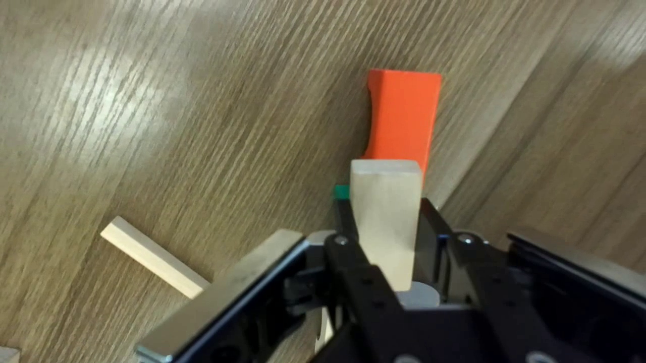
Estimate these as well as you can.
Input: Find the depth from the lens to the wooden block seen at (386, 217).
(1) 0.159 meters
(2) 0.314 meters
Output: (1)
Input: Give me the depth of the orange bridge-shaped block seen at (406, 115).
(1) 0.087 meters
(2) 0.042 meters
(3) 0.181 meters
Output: (3)
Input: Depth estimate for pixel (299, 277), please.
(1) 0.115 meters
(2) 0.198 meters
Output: (1)
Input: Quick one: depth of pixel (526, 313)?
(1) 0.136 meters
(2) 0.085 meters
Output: (2)
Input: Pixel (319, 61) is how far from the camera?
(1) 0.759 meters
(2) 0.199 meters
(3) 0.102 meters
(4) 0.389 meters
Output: (2)
